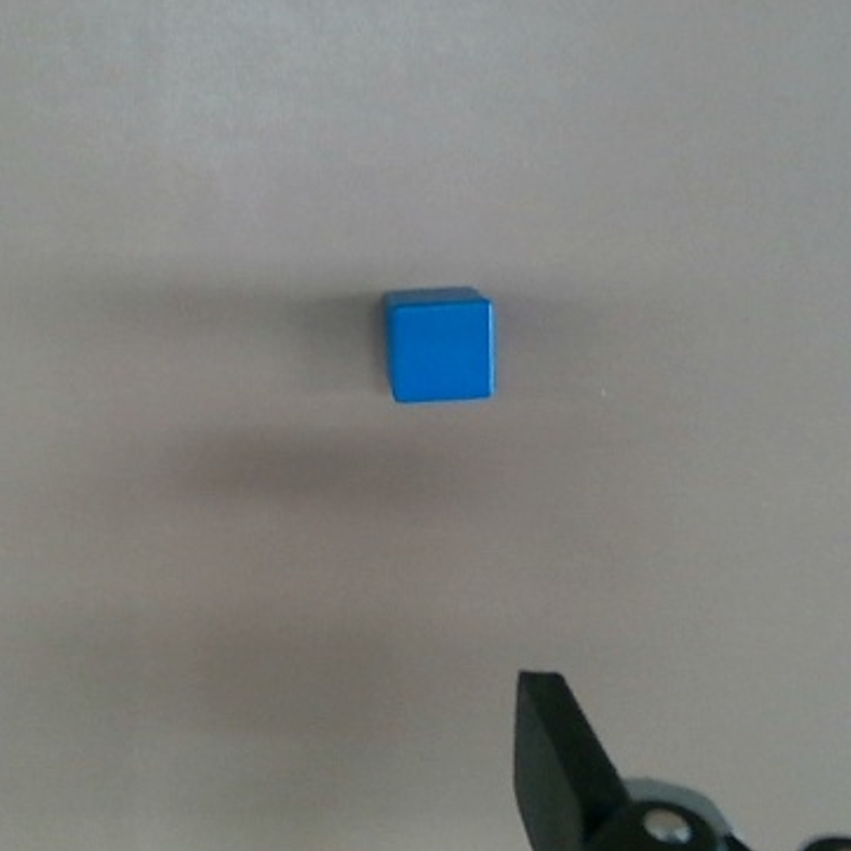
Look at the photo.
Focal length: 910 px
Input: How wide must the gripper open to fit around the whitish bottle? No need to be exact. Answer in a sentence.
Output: I can't answer that: there isn't a whitish bottle in the photo.
Input: width of the blue cube? No need to be exact. Tell me briefly.
Output: The blue cube is approximately 5 cm in width.
